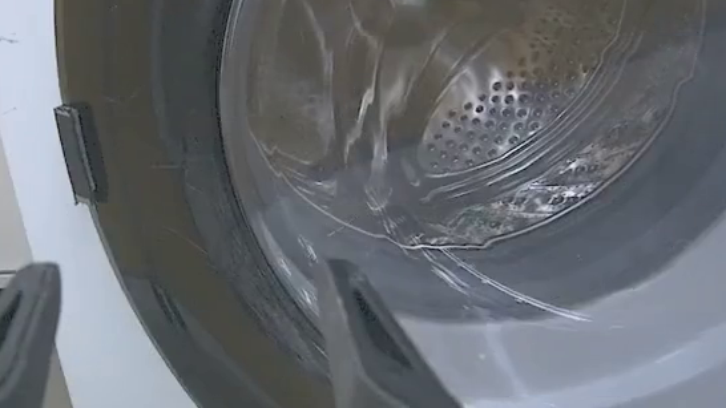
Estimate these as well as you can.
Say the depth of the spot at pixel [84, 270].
42.5 centimetres
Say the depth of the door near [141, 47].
34.6 centimetres
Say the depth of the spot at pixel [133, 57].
34.7 centimetres
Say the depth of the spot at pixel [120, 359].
45.8 centimetres
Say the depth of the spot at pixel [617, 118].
44.3 centimetres
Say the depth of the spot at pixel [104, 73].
34.7 centimetres
